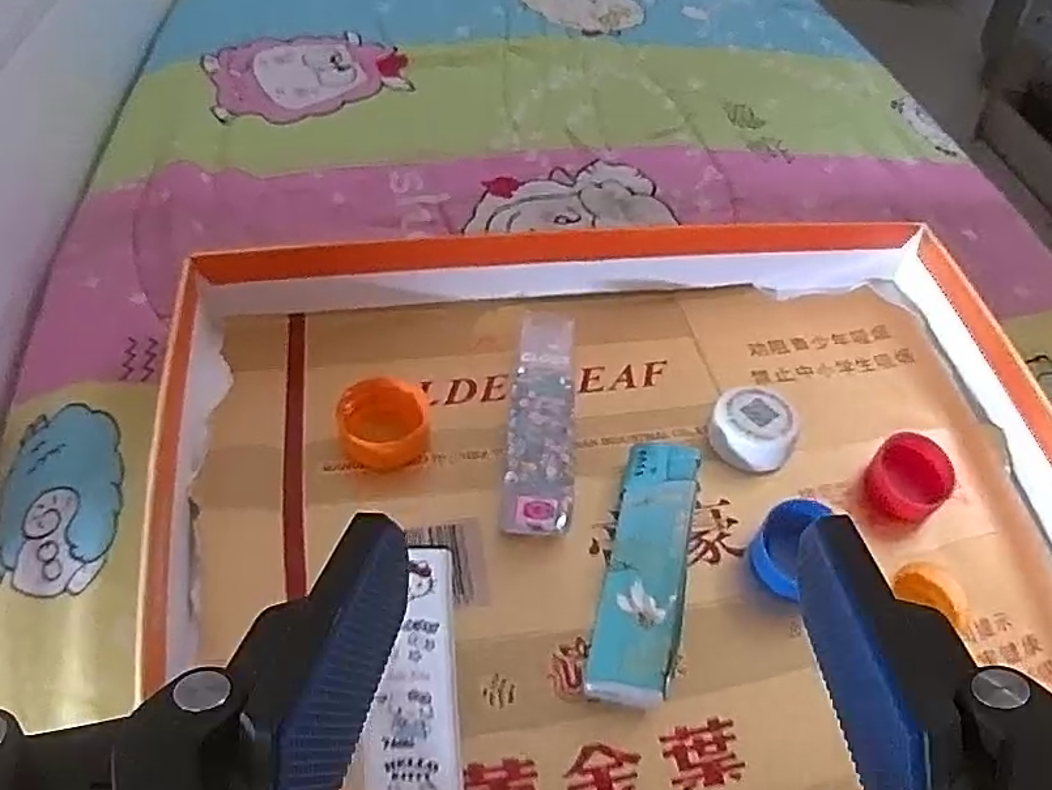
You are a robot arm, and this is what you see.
farther of the red cap at (910, 476) and the Hello Kitty lighter at (634, 642)	the red cap
the blue cap at (771, 553) to the Hello Kitty lighter at (634, 642) dist	53 millimeters
the Hello Kitty lighter at (634, 642)_width	22 millimeters
distance from camera to the blue cap at (771, 553)	232 millimeters
